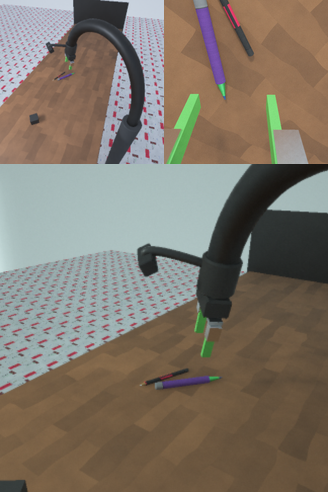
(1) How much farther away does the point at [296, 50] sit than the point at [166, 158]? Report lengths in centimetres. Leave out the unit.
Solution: 14.4
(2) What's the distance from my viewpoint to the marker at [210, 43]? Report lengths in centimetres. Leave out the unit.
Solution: 21.2
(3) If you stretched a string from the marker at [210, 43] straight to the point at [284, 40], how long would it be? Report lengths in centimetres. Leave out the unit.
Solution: 9.5
